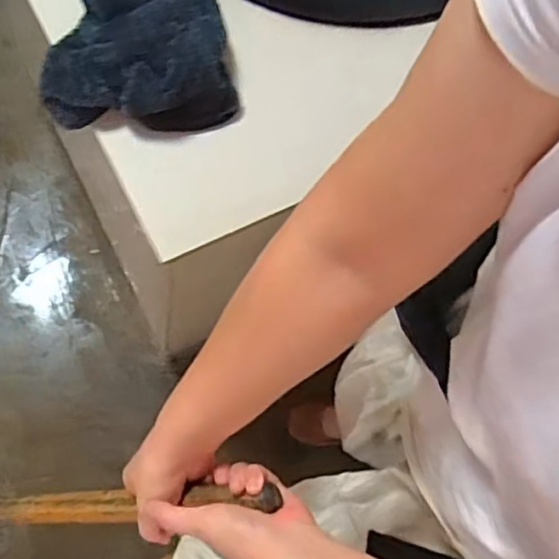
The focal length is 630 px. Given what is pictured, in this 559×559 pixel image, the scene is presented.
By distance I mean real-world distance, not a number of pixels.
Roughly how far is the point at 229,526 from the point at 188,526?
1.47 inches

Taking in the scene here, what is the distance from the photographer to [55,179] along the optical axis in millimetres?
1443

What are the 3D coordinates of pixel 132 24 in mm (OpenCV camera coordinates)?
(-151, -257, 601)

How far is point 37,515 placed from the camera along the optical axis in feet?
2.115

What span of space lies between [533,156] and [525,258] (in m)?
0.046

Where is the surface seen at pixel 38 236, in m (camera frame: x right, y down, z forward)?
(-0.577, -0.101, 1.392)

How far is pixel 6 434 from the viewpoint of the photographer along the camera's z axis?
1229mm

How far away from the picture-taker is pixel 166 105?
0.624 metres

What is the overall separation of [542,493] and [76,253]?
47.36 inches

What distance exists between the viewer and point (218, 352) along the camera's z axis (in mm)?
455

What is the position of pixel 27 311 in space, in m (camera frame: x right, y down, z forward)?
(-0.575, 0.074, 1.327)

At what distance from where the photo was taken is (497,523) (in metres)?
0.491

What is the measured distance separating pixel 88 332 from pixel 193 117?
83.0 centimetres

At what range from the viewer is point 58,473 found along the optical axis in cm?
120.9

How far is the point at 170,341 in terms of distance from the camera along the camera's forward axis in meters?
1.367

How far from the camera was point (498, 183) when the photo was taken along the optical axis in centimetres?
33.3
